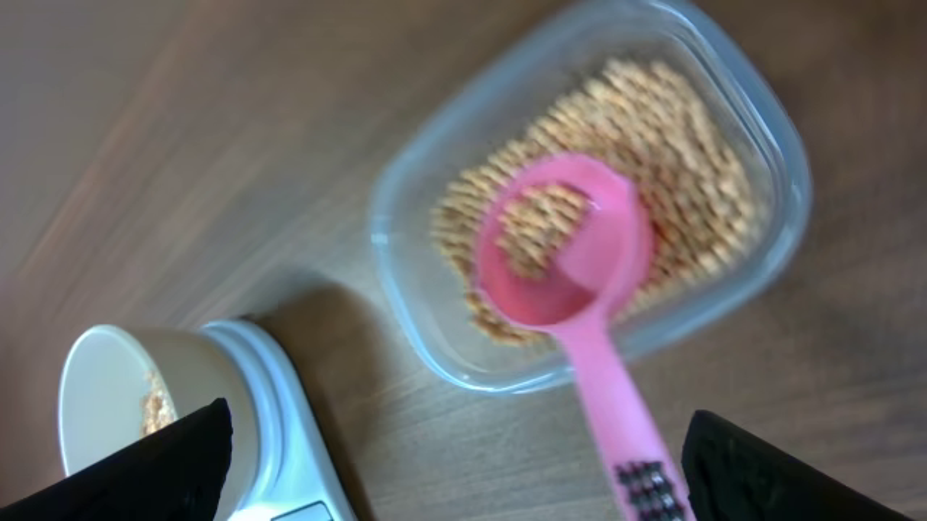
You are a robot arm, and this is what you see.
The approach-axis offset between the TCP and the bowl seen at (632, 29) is 11.3 cm.
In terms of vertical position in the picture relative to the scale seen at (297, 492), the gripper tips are further up.
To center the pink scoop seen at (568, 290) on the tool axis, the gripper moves 4.8 cm right and 2.9 cm down.
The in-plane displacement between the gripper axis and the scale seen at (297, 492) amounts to 11.6 cm left and 21.9 cm down.
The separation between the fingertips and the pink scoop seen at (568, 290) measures 12.7 cm.
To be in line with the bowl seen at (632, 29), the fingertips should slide 6.1 cm right.
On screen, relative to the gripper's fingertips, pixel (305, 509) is lower.
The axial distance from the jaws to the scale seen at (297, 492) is 16.2 cm.
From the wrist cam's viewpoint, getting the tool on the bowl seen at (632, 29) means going up.
